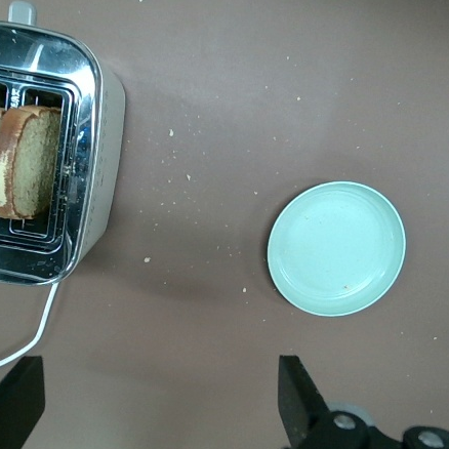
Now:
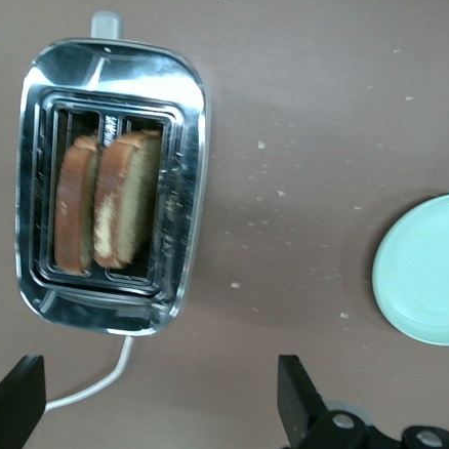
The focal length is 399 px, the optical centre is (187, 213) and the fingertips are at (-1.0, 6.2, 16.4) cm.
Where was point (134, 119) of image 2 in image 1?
[40, 95]
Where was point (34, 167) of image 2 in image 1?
out of view
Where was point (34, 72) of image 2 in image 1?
out of view
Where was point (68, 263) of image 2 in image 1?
out of view
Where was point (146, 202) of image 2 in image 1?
[51, 169]
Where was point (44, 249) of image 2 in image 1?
out of view
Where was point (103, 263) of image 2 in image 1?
[1, 213]
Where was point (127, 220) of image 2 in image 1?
[28, 179]
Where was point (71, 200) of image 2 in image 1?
out of view
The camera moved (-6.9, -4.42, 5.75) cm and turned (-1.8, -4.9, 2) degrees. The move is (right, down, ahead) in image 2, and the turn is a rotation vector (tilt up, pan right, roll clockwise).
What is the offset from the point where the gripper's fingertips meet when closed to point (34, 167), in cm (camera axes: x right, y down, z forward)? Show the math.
In image 1: out of view, so can't triangulate
Estimated depth ≈ 32.6 cm
Right of the camera = (x − centre x) × depth / focal length = (34 − 187) × 32.6 / 399 = -12.5 cm
Down from the camera = (y − centre y) × depth / focal length = (167 − 213) × 32.6 / 399 = -3.8 cm
From the fingertips = (right, down, depth) − fingertips = (-12.5, -3.8, 32.6) − (-1.0, 6.2, 16.4) = (-11.5, -10.0, 16.2) cm
Between the fingers? no
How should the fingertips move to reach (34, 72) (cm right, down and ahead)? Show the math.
In image 1: out of view, so can't triangulate
Estimated depth ≈ 30.9 cm
Right of the camera ≈ -12.0 cm
Down from the camera ≈ -11.1 cm
From the fingertips = (right, down, depth) − fingertips = (-12.0, -11.1, 30.9) − (-1.0, 6.2, 16.4) = (-11.0, -17.3, 14.5) cm
Between the fingers? no
